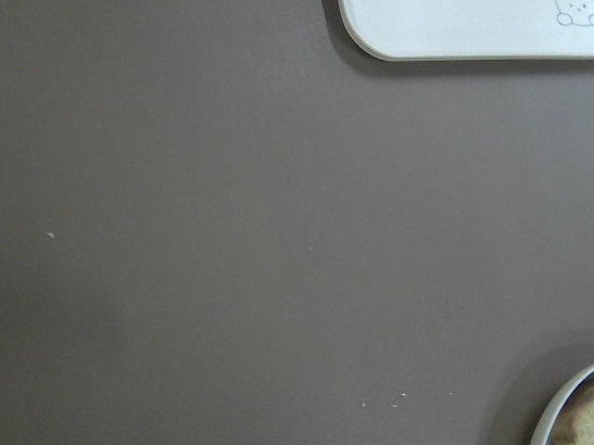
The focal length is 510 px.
- the spot at column 490, row 131 distance to camera: 37.6 centimetres
- the spot at column 150, row 15 depth: 29.6 centimetres
- the spot at column 248, row 388 z-depth: 27.6 centimetres
- sensor-to-spot at column 435, row 84 distance: 36.6 centimetres
- measured distance the spot at column 428, row 154 to the spot at column 24, row 262: 25.5 centimetres
- range the spot at column 490, row 131 to the spot at column 435, row 84: 5.6 centimetres
- estimated depth of the spot at column 428, row 154: 35.1 centimetres
- which nearer the spot at column 24, row 262 vs the spot at column 550, row 408: the spot at column 24, row 262
